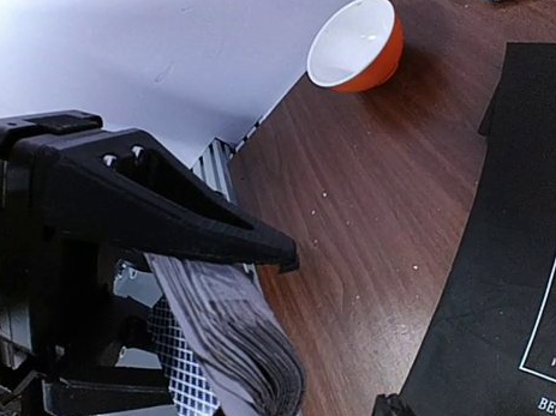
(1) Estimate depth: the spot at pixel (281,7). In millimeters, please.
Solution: 532 mm
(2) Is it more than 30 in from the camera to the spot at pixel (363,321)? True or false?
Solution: false
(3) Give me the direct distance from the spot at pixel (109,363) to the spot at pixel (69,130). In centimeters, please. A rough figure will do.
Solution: 9 cm
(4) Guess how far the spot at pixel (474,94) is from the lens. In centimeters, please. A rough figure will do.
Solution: 32 cm
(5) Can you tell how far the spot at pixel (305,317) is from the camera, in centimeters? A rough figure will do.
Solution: 39 cm
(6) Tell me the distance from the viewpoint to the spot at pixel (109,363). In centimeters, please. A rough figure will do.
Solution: 14 cm
